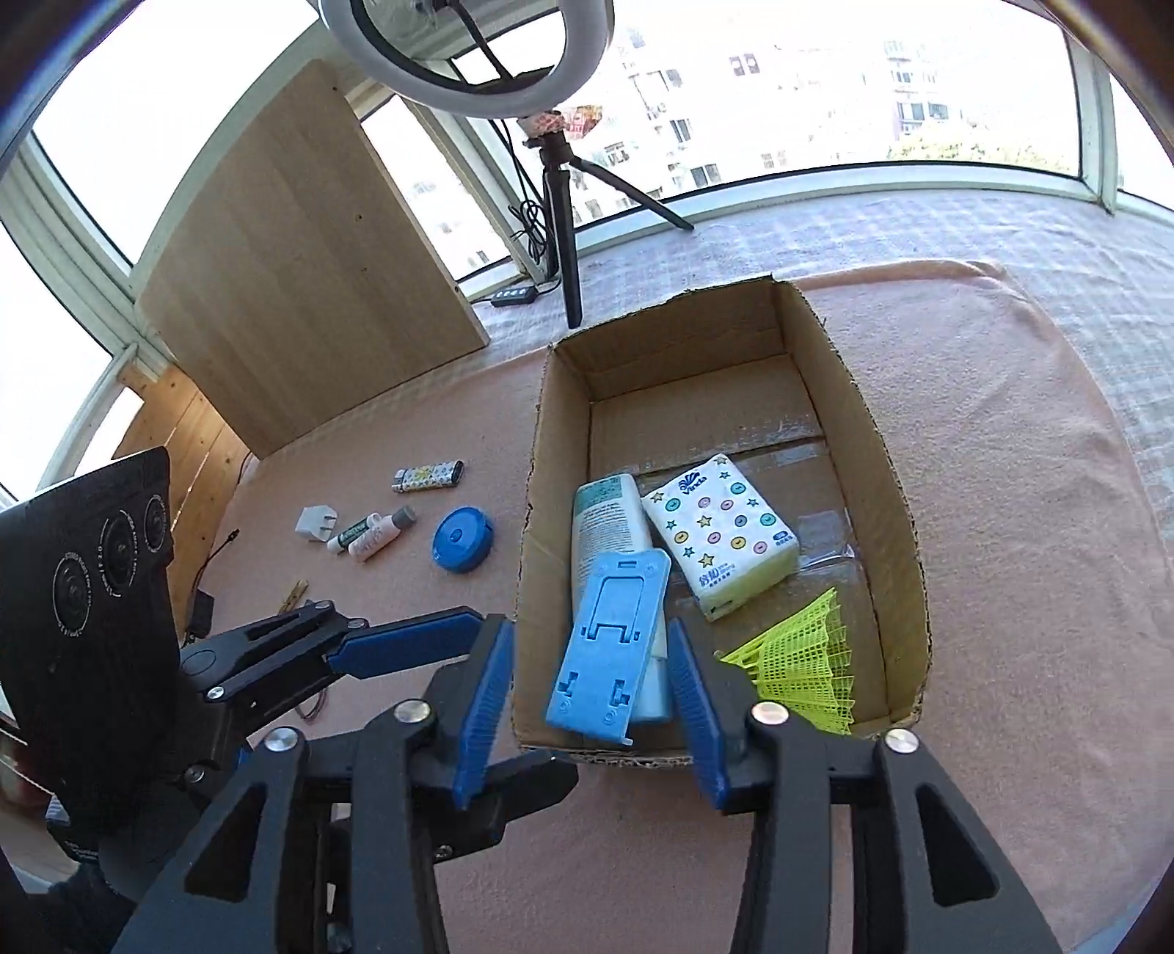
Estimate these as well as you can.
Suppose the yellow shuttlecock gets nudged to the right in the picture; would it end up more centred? No
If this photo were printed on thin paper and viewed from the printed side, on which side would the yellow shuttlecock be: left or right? Right
